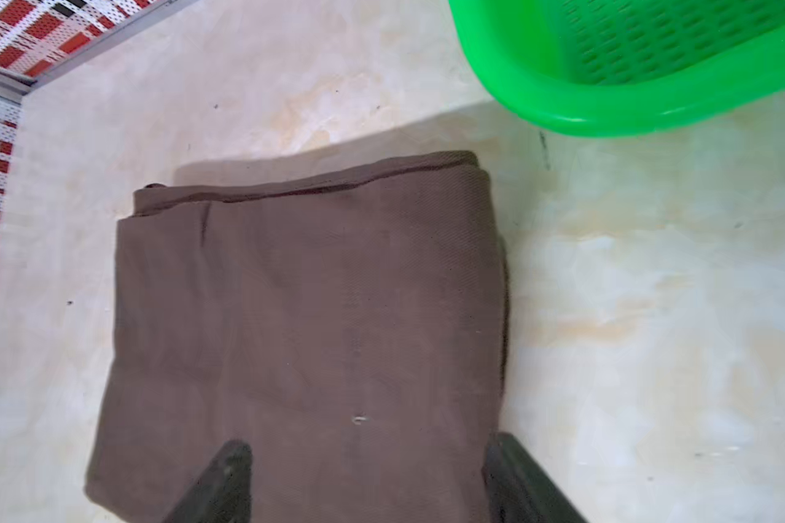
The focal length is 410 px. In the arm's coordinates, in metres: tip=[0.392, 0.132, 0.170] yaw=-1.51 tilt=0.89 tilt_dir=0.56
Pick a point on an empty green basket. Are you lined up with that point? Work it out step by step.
Empty green basket: at (600, 118)
Going straight down, the gripper lands at: (511, 415)
Error right in the picture ≈ 0.059 m
Error up in the picture ≈ 0.102 m
Picture right, in the arm's axes = (cos(yaw), sin(yaw)) = (cos(-1.51), sin(-1.51)) = (0.061, -0.998)
Picture up, in the arm's axes = (-sin(yaw), cos(yaw)) = (0.998, 0.061)
Move = error right · picture right + error up · picture up = 0.059 · (0.061, -0.998) + 0.102 · (0.998, 0.061) = (0.105, -0.053) m
Goal = tip + move = (0.392, 0.132) + (0.105, -0.053) = (0.497, 0.079) m
Length of the move = √(0.105² + (-0.053)²) = 0.118 m
Lined up (within 0.02 m)? 0.118 ≥ 0.02, so no
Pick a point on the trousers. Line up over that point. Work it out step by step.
Trousers: at (307, 309)
Going straight down, the gripper lands at: (511, 415)
Error right in the picture ≈ -0.115 m
Error up in the picture ≈ 0.056 m
Picture right, in the arm's axes = (cos(yaw), sin(yaw)) = (cos(-1.51), sin(-1.51)) = (0.061, -0.998)
Picture up, in the arm's axes = (-sin(yaw), cos(yaw)) = (0.998, 0.061)
Move = error right · picture right + error up · picture up = -0.115 · (0.061, -0.998) + 0.056 · (0.998, 0.061) = (0.049, 0.118) m
Goal = tip + move = (0.392, 0.132) + (0.049, 0.118) = (0.441, 0.250) m
Length of the move = √(0.049² + 0.118²) = 0.128 m
Already lined up (within 0.02 m)? 0.128 ≥ 0.02, so no
